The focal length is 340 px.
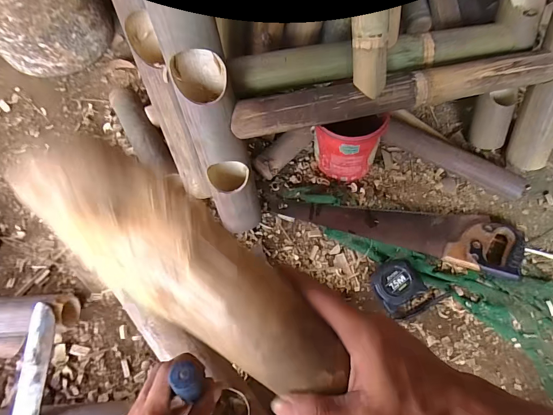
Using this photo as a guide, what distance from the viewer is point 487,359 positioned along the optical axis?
1.853 ft

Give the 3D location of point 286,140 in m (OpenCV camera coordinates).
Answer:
(0.023, -0.139, 0.701)

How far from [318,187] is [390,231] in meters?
0.171

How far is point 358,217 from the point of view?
2.194ft

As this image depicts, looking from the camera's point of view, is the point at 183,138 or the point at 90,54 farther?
the point at 90,54

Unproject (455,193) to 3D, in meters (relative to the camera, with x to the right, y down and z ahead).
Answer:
(0.389, -0.030, 0.687)

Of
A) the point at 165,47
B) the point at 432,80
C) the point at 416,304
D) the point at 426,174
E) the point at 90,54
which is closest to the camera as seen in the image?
the point at 165,47

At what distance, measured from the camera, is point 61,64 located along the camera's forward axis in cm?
84.5

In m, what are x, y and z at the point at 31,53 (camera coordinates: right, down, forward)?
(-0.529, -0.337, 0.805)

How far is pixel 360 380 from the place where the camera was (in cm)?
21.6

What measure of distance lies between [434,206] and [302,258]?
30.3 cm

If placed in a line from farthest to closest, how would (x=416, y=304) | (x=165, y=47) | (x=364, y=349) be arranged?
(x=416, y=304)
(x=165, y=47)
(x=364, y=349)

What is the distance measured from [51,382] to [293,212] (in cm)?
50.6

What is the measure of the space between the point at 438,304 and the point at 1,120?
3.389 feet

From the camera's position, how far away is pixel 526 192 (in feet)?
2.206

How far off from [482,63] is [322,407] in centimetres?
57.2

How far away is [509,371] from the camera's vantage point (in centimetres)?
55.3

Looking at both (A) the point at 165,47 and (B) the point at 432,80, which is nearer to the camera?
(A) the point at 165,47

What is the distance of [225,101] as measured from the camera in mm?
509

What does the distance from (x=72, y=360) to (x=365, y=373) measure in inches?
23.78

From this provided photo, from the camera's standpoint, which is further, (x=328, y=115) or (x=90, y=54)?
(x=90, y=54)

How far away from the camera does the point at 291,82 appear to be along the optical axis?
0.561 meters

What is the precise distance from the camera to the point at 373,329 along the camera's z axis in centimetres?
22.1
